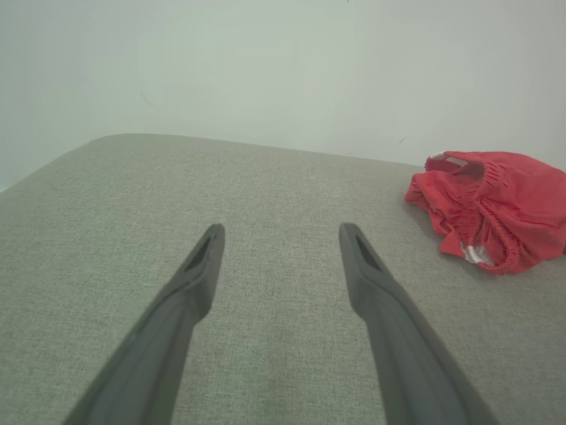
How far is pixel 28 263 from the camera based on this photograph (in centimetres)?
22.0

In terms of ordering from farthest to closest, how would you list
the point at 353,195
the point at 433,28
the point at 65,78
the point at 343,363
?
the point at 65,78 > the point at 433,28 > the point at 353,195 > the point at 343,363

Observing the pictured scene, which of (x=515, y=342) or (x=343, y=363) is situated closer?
(x=343, y=363)

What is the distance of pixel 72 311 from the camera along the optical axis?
19.2 cm

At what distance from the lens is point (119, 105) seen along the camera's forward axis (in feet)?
2.079

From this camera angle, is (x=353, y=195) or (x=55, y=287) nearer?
(x=55, y=287)

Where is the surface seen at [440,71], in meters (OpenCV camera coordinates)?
(0.319, -0.285, 0.586)

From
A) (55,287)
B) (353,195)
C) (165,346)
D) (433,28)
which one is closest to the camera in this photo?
(165,346)

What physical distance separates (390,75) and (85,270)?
2.039 feet

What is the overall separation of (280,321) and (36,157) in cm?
82.2

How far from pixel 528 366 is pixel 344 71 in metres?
0.565

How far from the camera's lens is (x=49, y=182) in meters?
0.319

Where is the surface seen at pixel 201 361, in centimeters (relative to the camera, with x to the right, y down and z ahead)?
(-5.1, 9.5, 17.6)

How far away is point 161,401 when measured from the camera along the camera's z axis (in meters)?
0.059

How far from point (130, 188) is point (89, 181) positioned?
0.055 m

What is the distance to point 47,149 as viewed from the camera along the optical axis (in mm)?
688

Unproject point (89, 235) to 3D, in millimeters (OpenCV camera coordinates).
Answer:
(-173, 21, 249)

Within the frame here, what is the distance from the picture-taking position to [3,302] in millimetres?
192

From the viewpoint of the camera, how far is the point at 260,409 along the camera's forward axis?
0.159 m

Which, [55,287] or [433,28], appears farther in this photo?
[433,28]

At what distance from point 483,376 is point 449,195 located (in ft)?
0.547

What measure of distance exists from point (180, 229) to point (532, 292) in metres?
0.322

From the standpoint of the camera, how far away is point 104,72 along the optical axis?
1.970ft
